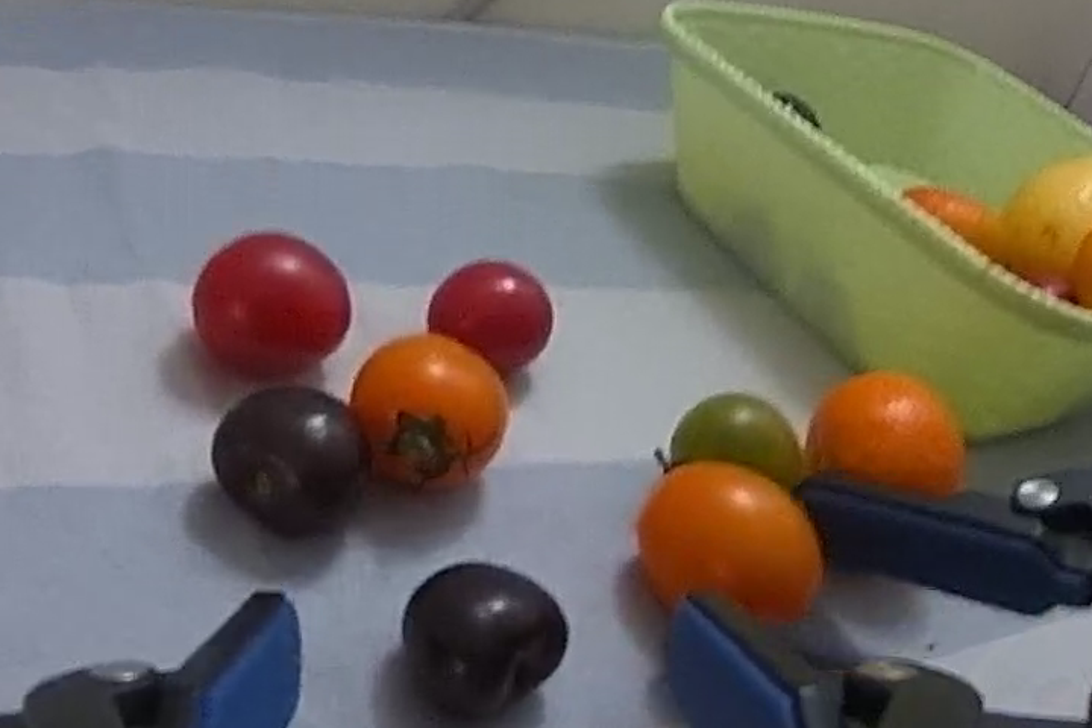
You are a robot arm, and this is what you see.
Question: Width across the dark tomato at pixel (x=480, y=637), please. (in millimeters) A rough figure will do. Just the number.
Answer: 25

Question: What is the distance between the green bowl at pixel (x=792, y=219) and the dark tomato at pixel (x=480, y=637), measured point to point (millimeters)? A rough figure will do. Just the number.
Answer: 167

